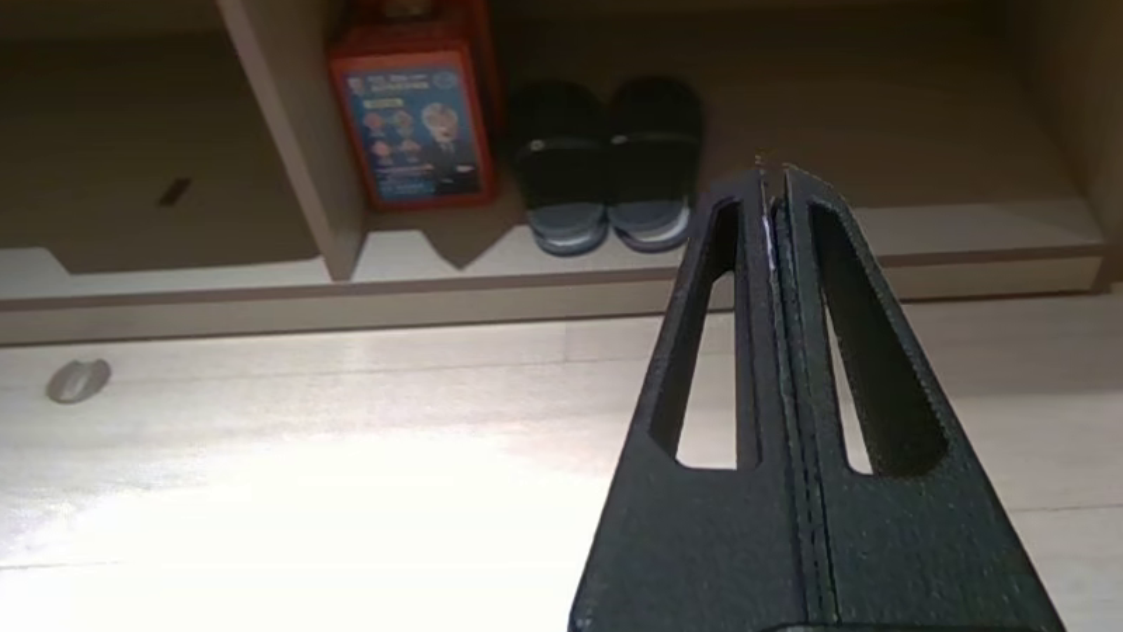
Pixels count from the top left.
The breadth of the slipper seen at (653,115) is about 9.6 cm.
